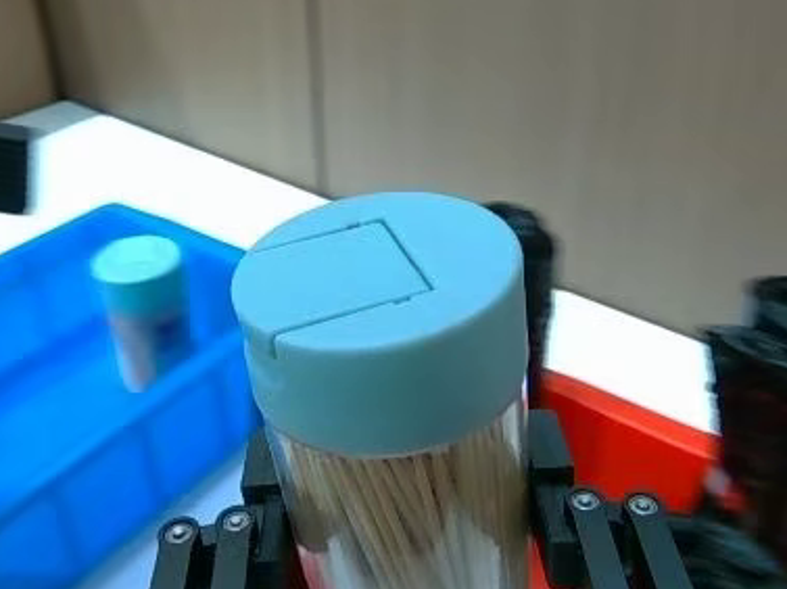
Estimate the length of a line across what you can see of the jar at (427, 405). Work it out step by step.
Real size ~ 3.9 cm
Endpoints: (263, 417), (522, 399)
Size in the image = sqrt((522 - 263)**2 + (417 - 399)**2) = 260 px
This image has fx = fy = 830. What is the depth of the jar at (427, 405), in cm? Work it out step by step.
Depth = focal length * real size / size in the image = 830 * 3.9 / 260 = 12.4 cm
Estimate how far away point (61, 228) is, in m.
0.503
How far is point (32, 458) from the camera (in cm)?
43.1
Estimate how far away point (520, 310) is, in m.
0.124
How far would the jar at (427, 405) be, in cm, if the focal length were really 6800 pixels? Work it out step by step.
Depth = focal length * real size / size in the image = 6800 * 3.9 / 260 = 102.0 cm
